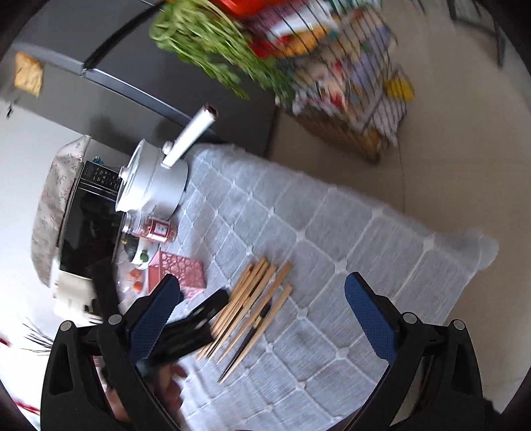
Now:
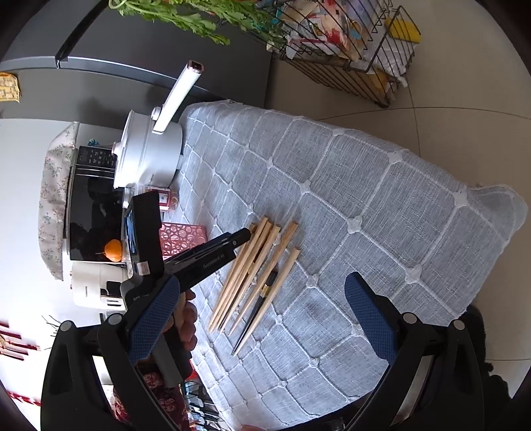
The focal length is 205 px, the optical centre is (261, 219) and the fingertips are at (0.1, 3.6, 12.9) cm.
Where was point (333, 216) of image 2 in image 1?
[323, 259]
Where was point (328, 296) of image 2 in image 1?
[315, 326]
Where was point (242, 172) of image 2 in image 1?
[244, 217]
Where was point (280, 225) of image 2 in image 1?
[276, 265]
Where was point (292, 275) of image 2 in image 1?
[284, 308]
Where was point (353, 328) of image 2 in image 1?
[337, 352]
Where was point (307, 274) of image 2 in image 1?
[298, 307]
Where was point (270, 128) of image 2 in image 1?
[274, 180]
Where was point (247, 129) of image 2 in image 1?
[252, 178]
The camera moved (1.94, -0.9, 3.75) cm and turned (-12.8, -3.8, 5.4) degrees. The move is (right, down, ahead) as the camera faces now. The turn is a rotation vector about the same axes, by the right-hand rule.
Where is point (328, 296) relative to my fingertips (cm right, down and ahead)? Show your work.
Same point in image 1: (315, 326)
Lens distortion: too large to triangulate
Depth ≈ 18.3 cm
Right of the camera ≈ 6.5 cm
Down from the camera ≈ 7.6 cm
Offset = (right, down, depth) - fingertips = (6.5, 7.6, 18.3) - (0.1, 3.6, 12.9) = (6.4, 4.0, 5.4) cm
Between the fingers? no
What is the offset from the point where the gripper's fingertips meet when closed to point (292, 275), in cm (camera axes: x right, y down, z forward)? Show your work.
Same point in image 1: (284, 308)
Lens distortion: too large to triangulate
Depth ≈ 22.2 cm
Right of the camera ≈ 3.5 cm
Down from the camera ≈ 6.3 cm
Offset = (right, down, depth) - fingertips = (3.5, 6.3, 22.2) - (0.1, 3.6, 12.9) = (3.4, 2.7, 9.3) cm
Between the fingers? no
